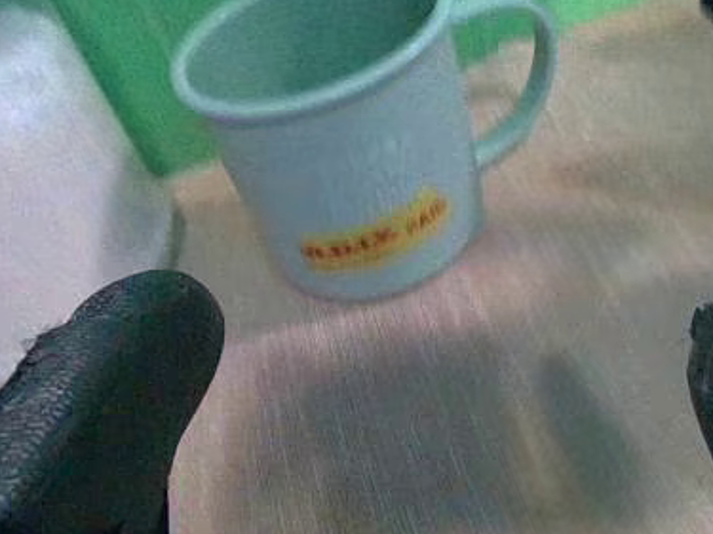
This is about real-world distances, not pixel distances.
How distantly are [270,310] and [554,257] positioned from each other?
0.095 meters

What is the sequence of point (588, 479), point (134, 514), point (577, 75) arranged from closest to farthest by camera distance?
point (134, 514) < point (588, 479) < point (577, 75)

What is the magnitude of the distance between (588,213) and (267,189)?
10.6cm

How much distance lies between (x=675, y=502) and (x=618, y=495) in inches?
0.52

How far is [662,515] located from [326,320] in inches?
4.61

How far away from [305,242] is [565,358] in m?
0.085

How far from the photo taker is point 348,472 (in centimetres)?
21.6

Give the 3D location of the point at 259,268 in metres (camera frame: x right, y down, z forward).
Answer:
(-0.035, 0.001, 0.279)

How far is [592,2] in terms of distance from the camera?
0.332m

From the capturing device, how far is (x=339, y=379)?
0.778 feet

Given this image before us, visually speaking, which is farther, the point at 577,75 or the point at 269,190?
the point at 577,75

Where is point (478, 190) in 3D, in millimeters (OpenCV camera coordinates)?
(41, -26, 263)

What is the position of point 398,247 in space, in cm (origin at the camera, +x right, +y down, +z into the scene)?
(1.3, -0.6, 24.1)

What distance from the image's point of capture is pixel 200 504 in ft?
0.731

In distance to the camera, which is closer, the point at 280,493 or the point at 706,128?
the point at 280,493

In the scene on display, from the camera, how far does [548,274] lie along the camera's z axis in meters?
0.241

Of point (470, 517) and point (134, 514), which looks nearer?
point (134, 514)

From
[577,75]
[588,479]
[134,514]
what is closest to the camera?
[134,514]

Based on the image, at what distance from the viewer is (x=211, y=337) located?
10.1 centimetres

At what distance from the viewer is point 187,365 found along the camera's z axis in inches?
3.70

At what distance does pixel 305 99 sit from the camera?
0.199 metres

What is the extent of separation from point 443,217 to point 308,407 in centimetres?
7.2

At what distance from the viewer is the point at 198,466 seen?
0.231m
